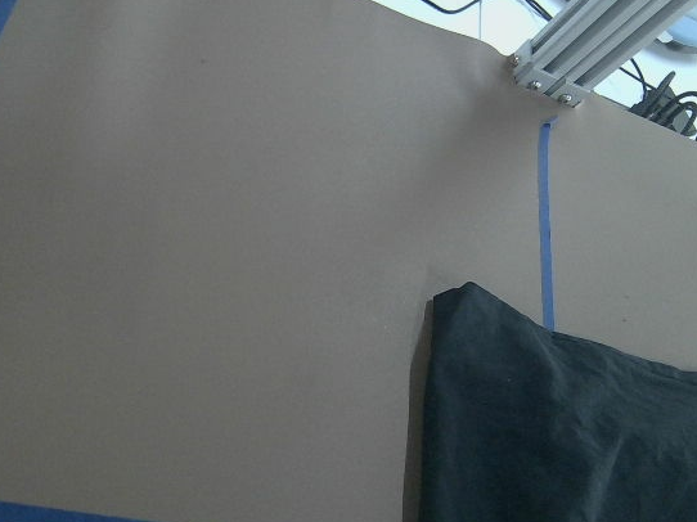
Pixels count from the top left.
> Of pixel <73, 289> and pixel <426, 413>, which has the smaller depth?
pixel <73, 289>
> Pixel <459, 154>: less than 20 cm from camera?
no
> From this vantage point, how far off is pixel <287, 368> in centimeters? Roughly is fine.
34 cm
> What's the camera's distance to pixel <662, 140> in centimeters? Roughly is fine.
57 cm
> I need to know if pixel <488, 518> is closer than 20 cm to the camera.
no
